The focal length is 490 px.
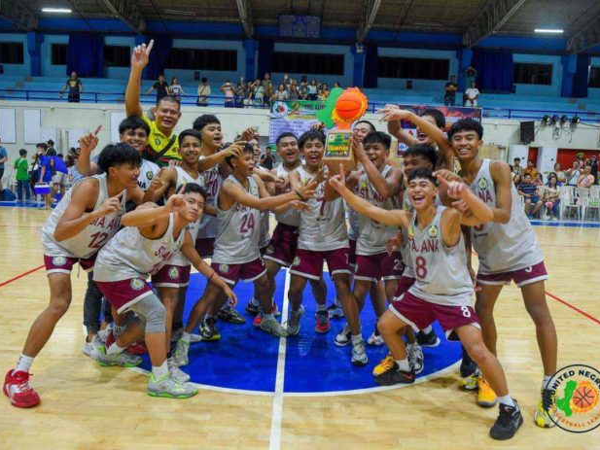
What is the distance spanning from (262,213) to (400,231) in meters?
1.60

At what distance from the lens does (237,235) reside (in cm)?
459

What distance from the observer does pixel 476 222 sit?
3.23 meters

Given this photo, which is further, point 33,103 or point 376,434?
point 33,103

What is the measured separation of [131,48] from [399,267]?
76.4ft

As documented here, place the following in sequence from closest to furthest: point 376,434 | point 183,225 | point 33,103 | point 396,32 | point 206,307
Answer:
point 376,434 < point 183,225 < point 206,307 < point 33,103 < point 396,32

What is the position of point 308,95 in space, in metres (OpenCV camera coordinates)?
(0.35, -5.21, 19.56)

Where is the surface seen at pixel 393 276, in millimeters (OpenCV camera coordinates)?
(847, 467, 4396)

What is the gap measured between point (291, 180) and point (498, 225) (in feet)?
6.24

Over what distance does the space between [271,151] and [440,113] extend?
46.2 ft

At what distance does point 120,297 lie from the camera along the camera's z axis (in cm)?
360

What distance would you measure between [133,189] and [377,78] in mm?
22156

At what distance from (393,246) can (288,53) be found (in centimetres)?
2160

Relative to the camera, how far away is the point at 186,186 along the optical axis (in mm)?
3686

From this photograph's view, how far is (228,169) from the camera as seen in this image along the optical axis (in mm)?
4685

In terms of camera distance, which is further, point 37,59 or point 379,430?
point 37,59

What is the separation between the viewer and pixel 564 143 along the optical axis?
20343 millimetres

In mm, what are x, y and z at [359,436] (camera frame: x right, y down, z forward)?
(379, 1354, 3101)

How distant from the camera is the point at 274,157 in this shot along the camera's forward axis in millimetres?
18023

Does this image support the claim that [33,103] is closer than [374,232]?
No

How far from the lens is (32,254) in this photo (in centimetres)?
838

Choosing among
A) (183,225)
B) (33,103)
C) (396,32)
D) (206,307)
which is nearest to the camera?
(183,225)

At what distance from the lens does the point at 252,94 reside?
20155 millimetres
